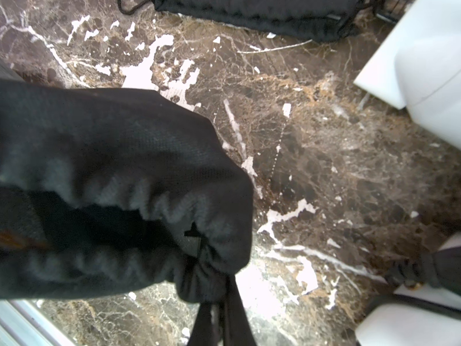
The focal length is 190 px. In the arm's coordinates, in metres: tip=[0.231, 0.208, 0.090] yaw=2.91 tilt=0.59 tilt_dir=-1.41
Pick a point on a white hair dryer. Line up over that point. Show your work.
White hair dryer: pixel (446, 75)
Spot straight below the gripper: (242, 241)
Gap right in the picture ≈ 0.119 m
Gap up in the picture ≈ 0.102 m
Picture right, in the arm's axes = (cos(yaw), sin(yaw)) = (cos(2.91), sin(2.91)) = (-0.973, 0.230)
Picture up, in the arm's axes = (-sin(yaw), cos(yaw)) = (-0.230, -0.973)
Move = gap right × picture right + gap up × picture up = 0.119 × (-0.973, 0.230) + 0.102 × (-0.230, -0.973) = (-0.139, -0.072) m
Goal = tip + move = (0.231, 0.208) + (-0.139, -0.072) = (0.092, 0.136) m
Distance to move = √((-0.139)² + (-0.072)²) = 0.157 m
Lined up already (within 0.02 m)? 0.157 ≥ 0.02, so no
